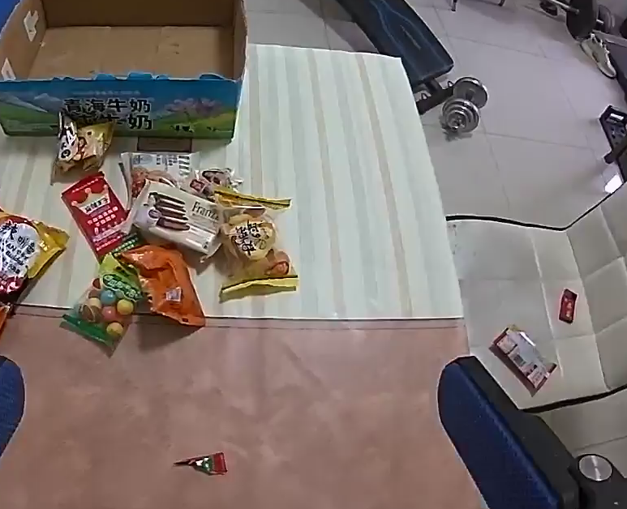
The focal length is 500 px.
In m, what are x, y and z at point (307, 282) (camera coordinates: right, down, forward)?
(-0.006, 0.031, 0.564)

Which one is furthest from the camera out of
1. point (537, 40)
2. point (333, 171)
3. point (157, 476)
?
point (537, 40)

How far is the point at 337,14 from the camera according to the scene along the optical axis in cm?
190.0

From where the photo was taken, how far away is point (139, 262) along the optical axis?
1.618ft

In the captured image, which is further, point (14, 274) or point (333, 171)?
point (333, 171)

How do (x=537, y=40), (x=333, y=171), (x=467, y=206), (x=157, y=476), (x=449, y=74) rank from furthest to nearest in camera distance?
(x=537, y=40) > (x=449, y=74) > (x=467, y=206) > (x=333, y=171) > (x=157, y=476)

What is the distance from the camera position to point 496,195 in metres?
1.59

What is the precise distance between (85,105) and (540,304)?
2.897 ft

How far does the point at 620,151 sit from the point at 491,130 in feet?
2.00

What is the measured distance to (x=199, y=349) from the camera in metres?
0.50

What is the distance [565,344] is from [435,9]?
1.72 meters

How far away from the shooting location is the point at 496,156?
5.497ft

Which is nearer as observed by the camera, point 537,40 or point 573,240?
point 573,240

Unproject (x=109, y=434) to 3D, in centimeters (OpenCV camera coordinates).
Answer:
(-19.4, 18.2, 44.4)

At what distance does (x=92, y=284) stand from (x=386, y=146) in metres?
0.43

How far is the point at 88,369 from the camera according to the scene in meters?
0.47

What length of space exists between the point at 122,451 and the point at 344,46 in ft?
5.63

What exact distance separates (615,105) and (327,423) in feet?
7.53

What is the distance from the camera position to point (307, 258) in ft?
1.90

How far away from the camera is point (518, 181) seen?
1647 millimetres

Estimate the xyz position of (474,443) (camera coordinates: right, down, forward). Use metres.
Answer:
(0.037, 0.042, 0.103)

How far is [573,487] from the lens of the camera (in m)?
0.07

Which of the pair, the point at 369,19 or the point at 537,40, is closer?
the point at 369,19
